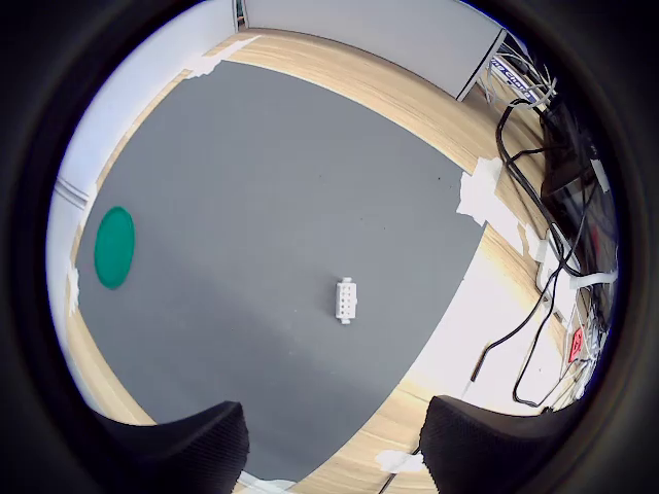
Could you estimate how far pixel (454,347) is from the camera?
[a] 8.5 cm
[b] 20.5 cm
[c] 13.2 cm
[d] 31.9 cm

[b] 20.5 cm

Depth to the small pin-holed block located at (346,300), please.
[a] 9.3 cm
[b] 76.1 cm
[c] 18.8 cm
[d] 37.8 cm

[c] 18.8 cm

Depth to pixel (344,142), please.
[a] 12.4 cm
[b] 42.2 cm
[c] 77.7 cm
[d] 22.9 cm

[d] 22.9 cm

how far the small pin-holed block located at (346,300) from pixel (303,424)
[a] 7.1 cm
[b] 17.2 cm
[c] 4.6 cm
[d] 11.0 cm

[d] 11.0 cm

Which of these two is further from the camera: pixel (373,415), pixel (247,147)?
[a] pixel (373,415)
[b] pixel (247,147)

[b] pixel (247,147)

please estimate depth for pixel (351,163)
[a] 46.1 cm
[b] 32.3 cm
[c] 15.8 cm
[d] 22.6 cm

[d] 22.6 cm

